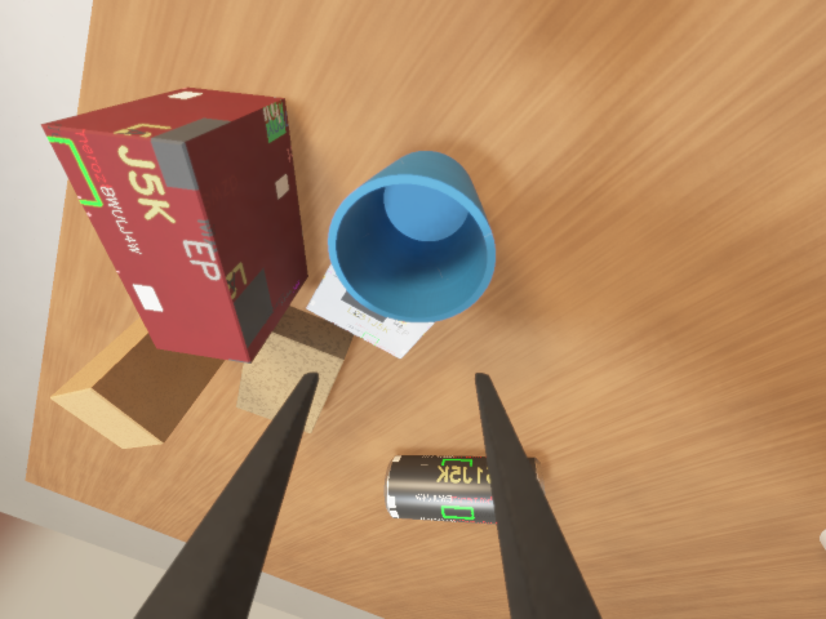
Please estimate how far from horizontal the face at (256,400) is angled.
0°

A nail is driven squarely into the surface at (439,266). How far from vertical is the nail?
82°

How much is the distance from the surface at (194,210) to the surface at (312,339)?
13 cm

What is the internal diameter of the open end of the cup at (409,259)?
6 cm

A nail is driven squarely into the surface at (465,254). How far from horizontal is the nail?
8°

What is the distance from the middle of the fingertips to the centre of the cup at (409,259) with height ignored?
3 cm

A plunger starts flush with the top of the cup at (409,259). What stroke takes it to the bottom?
6 cm

